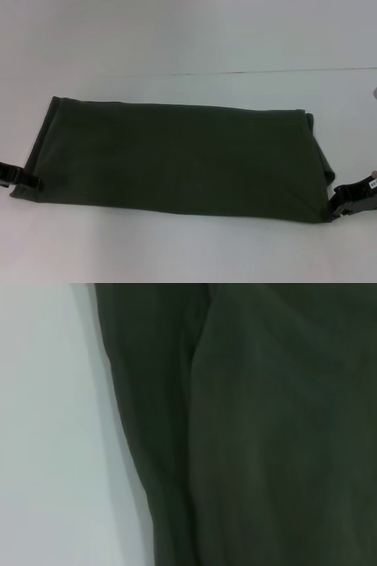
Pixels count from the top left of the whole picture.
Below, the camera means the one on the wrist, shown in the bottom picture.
(1) Tell me the distance from the viewpoint to pixel column 56, row 292. Give it in centimeters.
Solution: It's 25.7 centimeters away.
(2) What distance is there between pixel column 22, row 394 and pixel column 127, row 532? Give it in centimeters.
Solution: About 7.2 centimeters apart.
(3) Range to pixel column 144, row 490? Give it in centimeters.
Solution: Approximately 23.0 centimeters.
(4) Judging from the image, how far is pixel column 101, row 414 from pixel column 84, row 554? Give it in centimeters.
Solution: It's about 6.0 centimeters.
(5) Depth of pixel column 22, row 394 from the viewer? Give it in centimeters.
Solution: Roughly 23.3 centimeters from the viewpoint.
(6) Estimate how far from the lens pixel column 101, row 414 is. Give it in centimeters.
Solution: Maybe 23.9 centimeters.
(7) What distance is pixel column 127, row 532 from the camera at? Give it in centimeters.
Solution: That's 22.2 centimeters.
(8) Let me check the distance from pixel column 56, row 292 to pixel column 46, row 384. Give it in centimeters.
Solution: That's roughly 4.6 centimeters.
